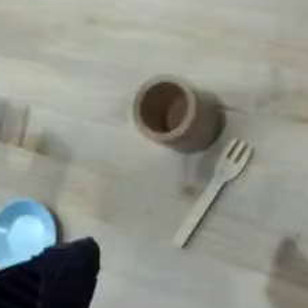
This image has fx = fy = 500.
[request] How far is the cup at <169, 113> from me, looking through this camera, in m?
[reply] 0.468 m
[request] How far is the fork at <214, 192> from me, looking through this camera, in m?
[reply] 0.458 m
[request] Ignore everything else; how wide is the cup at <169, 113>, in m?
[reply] 0.053 m
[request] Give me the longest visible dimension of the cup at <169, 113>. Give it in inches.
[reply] 3.2 in
